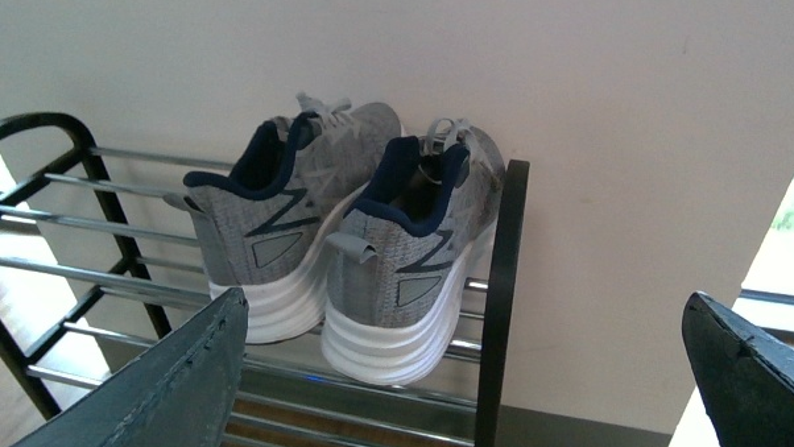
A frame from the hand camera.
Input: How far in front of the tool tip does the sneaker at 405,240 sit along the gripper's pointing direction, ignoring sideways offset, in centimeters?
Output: 16.3 cm.
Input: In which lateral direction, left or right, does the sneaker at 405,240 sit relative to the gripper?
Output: Left.
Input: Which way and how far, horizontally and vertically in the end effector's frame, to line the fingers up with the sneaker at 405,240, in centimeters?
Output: Left by 1.8 cm, down by 10.2 cm.
